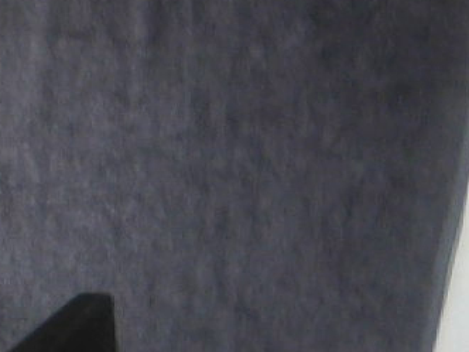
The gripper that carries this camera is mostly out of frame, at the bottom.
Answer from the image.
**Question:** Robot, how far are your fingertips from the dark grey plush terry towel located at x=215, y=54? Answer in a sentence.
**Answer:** It measures 235 millimetres.

